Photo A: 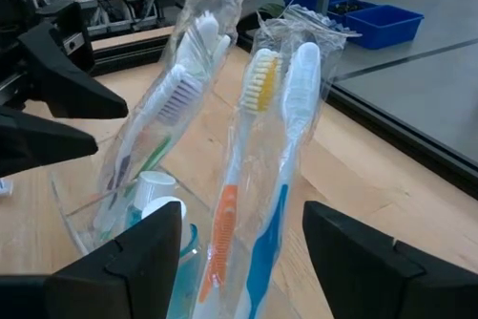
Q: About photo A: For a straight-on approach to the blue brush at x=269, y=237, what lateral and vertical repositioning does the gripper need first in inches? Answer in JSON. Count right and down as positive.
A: {"right_in": 1, "down_in": 1}
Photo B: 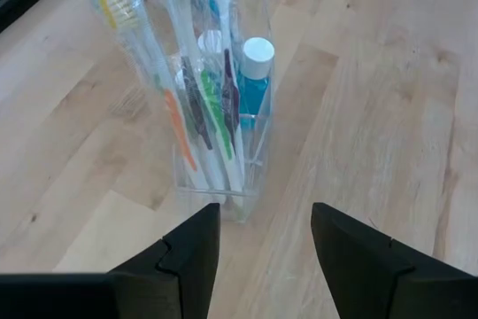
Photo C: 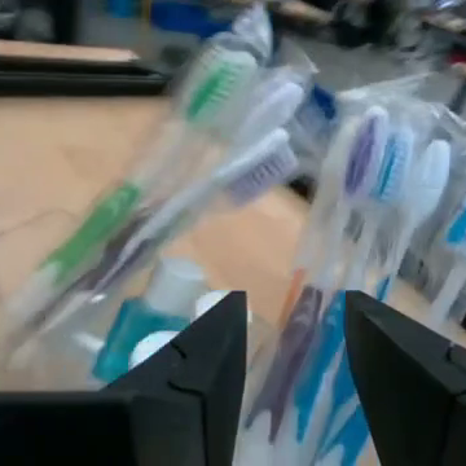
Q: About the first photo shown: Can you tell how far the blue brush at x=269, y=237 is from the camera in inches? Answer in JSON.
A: {"result_in": 5}
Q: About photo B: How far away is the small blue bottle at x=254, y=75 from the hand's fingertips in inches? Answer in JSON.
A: {"result_in": 5}
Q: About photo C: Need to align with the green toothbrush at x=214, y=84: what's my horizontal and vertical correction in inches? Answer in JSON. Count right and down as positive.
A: {"right_in": -1, "down_in": -2}
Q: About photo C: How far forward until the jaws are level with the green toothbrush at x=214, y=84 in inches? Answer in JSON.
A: {"result_in": 3}
